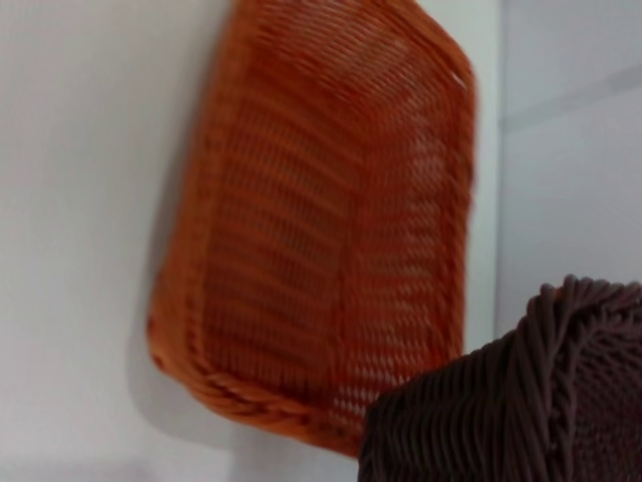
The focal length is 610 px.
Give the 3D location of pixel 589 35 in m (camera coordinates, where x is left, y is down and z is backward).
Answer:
(-0.256, -0.203, -0.601)

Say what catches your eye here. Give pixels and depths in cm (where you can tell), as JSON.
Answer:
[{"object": "orange basket", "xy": [322, 221], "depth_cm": 45.2}, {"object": "brown basket", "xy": [523, 412]}]

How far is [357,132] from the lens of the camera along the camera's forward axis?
0.49 meters

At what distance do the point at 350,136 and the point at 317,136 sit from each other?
0.04m

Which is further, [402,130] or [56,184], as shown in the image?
[402,130]

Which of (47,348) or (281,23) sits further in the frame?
(281,23)

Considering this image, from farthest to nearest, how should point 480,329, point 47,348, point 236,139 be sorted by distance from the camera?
point 480,329 > point 236,139 > point 47,348

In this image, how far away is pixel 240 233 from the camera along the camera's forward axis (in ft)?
1.31

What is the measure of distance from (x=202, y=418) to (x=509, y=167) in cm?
42.7

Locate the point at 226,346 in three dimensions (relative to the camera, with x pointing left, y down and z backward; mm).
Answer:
(63, 64, -374)

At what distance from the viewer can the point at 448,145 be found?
1.546ft

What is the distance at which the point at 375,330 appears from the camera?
17.08 inches

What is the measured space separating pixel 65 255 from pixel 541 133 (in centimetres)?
47.9

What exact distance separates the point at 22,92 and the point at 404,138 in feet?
0.90

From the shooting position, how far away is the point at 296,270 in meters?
0.43

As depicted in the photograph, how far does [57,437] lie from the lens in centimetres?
30.9

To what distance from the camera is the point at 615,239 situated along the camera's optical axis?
0.56 metres

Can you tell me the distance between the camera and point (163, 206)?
366 millimetres
